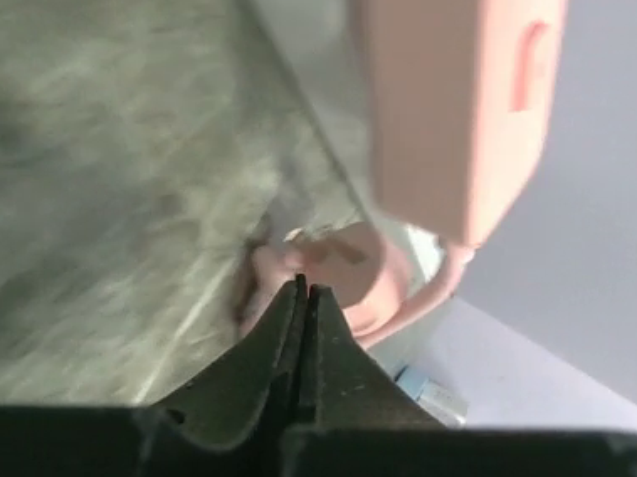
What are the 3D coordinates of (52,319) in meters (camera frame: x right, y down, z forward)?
(-0.063, 0.019, 0.157)

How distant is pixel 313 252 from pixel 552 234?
32.4 centimetres

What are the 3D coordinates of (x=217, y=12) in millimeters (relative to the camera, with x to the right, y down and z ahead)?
(-23, -51, 147)

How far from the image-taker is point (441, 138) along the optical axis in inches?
5.34

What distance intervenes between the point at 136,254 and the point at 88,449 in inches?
5.68

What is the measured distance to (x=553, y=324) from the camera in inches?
27.95

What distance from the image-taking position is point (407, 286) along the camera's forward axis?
233mm

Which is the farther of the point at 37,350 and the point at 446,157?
the point at 37,350

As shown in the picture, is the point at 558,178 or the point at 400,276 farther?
the point at 558,178

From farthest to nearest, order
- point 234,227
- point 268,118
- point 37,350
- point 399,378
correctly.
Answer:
point 399,378 > point 234,227 > point 268,118 > point 37,350

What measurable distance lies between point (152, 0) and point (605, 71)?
233 millimetres

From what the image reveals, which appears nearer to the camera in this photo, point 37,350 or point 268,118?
point 37,350

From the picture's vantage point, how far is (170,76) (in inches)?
5.72

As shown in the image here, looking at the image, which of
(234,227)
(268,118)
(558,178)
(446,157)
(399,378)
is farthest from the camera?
(399,378)

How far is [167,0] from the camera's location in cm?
13.2

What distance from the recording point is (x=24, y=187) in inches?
5.00

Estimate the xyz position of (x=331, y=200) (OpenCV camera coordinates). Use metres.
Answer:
(0.006, -0.016, 0.274)

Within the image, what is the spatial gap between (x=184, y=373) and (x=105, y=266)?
0.09 meters

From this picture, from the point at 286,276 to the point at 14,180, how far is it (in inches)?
4.30

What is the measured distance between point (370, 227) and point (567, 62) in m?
0.15

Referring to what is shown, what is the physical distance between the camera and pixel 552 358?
828 mm

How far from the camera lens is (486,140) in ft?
0.43

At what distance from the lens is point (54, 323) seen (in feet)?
0.52
